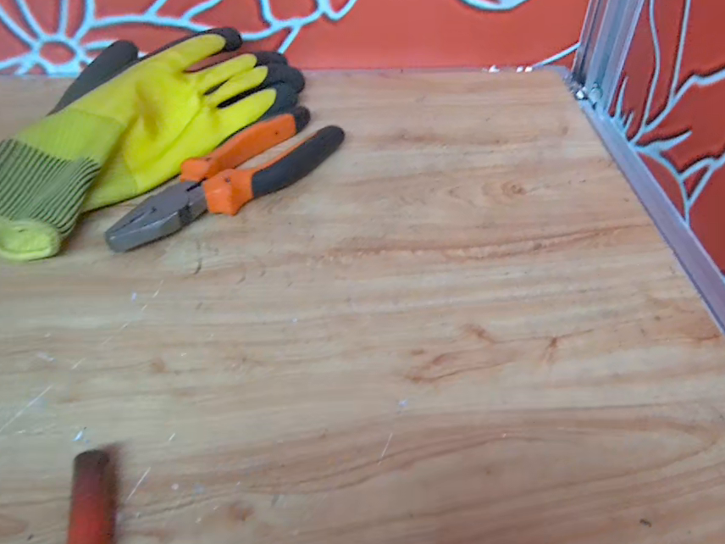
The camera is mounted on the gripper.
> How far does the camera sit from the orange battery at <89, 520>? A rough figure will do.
0.24 metres.
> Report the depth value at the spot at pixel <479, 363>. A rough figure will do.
0.29 metres.
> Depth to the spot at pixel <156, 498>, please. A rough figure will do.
0.25 metres.
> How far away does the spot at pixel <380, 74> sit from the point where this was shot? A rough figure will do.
0.50 metres.
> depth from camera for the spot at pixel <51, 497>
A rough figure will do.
0.25 metres.
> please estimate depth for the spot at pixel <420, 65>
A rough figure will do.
0.56 metres.
